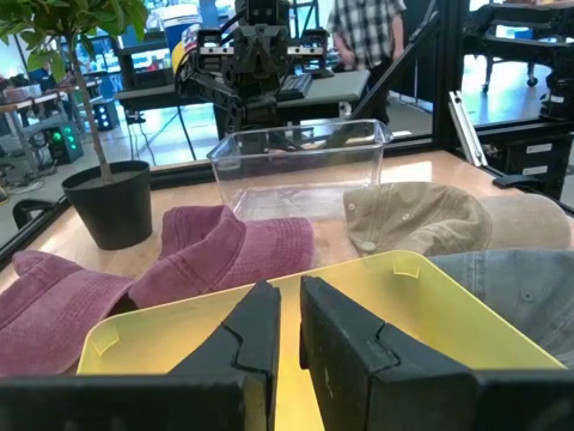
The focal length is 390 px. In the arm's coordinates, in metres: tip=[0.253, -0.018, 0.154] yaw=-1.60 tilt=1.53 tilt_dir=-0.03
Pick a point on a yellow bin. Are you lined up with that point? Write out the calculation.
Yellow bin: at (139, 343)
Spot straight below the gripper: below the picture
Offset right in the picture ≈ -0.114 m
Offset up in the picture ≈ 0.147 m
Picture right, in the arm's axes = (cos(yaw), sin(yaw)) = (cos(-1.60), sin(-1.60)) = (-0.029, -1.000)
Picture up, in the arm's axes = (-sin(yaw), cos(yaw)) = (1.000, -0.029)
Move = offset right · picture right + offset up · picture up = -0.114 · (-0.029, -1.000) + 0.147 · (1.000, -0.029) = (0.150, 0.110) m
New position = tip + move = (0.253, -0.018) + (0.150, 0.110) = (0.403, 0.092) m
Length of the move = √(0.150² + 0.110²) = 0.186 m
Lined up (within 0.02 m)? 0.186 ≥ 0.02, so no
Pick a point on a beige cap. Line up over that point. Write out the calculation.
Beige cap: at (513, 219)
Spot straight below the gripper: below the picture
Offset right in the picture ≈ 0.241 m
Offset up in the picture ≈ 0.262 m
Picture right, in the arm's axes = (cos(yaw), sin(yaw)) = (cos(-1.60), sin(-1.60)) = (-0.029, -1.000)
Picture up, in the arm's axes = (-sin(yaw), cos(yaw)) = (1.000, -0.029)
Move = offset right · picture right + offset up · picture up = 0.241 · (-0.029, -1.000) + 0.262 · (1.000, -0.029) = (0.255, -0.249) m
New position = tip + move = (0.253, -0.018) + (0.255, -0.249) = (0.508, -0.267) m
Length of the move = √(0.255² + (-0.249)²) = 0.356 m
Already lined up (within 0.02 m)? 0.356 ≥ 0.02, so no
